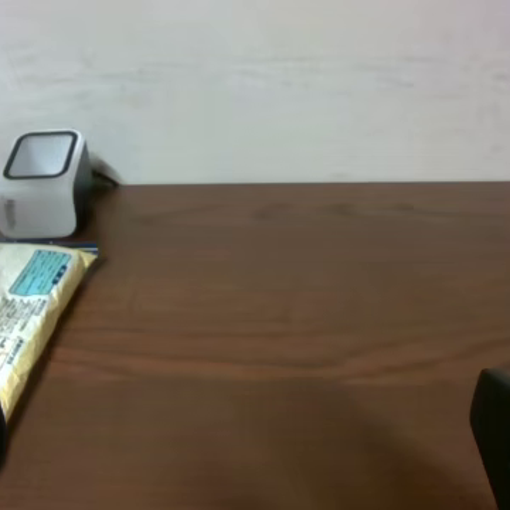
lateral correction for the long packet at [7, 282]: Left by 7 in.
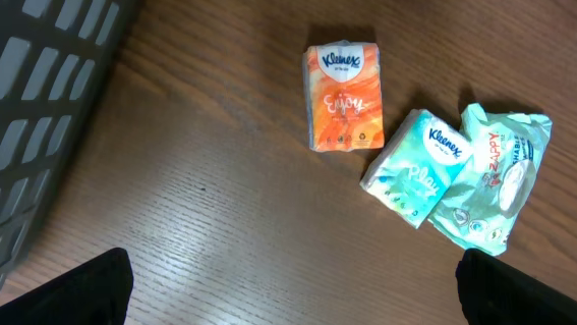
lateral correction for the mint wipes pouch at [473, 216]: Right by 5 in.
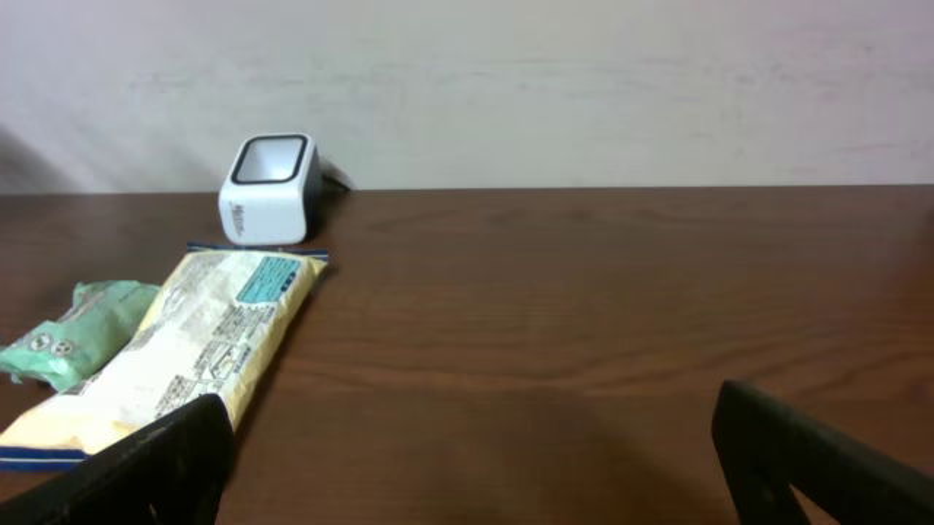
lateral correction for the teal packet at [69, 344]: Left by 11 in.
